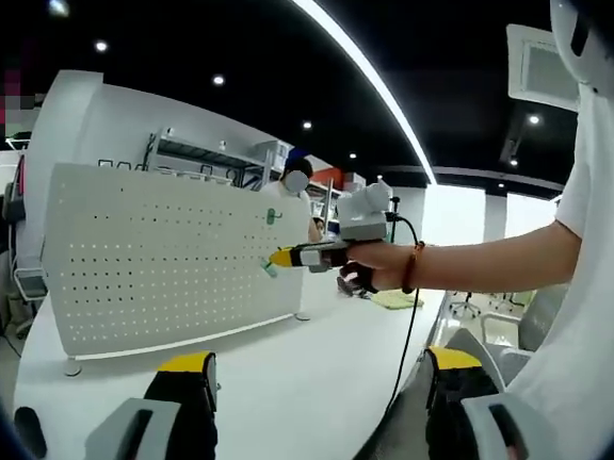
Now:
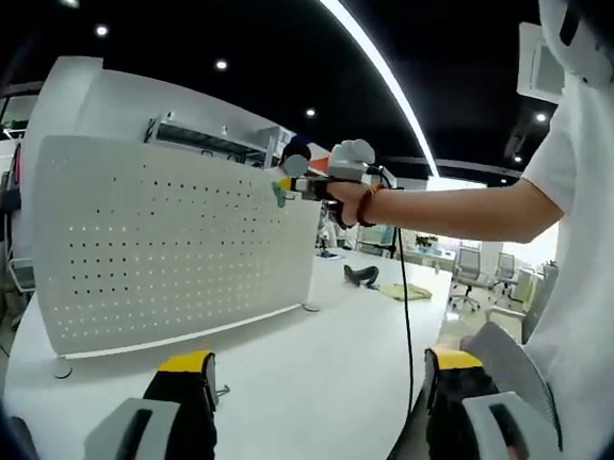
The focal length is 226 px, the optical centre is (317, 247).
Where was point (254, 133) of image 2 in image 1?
[252, 147]
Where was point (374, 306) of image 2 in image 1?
[366, 314]
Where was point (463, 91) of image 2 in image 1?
[456, 97]
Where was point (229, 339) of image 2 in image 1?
[226, 344]
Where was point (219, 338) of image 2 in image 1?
[216, 343]
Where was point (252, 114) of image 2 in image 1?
[249, 127]
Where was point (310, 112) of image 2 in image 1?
[307, 124]
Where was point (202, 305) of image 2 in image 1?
[199, 313]
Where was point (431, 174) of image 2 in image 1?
[429, 181]
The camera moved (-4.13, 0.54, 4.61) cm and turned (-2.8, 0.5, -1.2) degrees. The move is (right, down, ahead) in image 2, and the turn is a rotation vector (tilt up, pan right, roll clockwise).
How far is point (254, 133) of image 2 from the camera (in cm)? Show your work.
Match in image 1: (252, 147)
Lens distortion: too large to triangulate
Depth by eye ~ 318.4 cm
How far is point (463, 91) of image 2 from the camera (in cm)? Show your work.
Match in image 1: (456, 97)
Lens distortion: too large to triangulate
Depth by eye ~ 194.4 cm
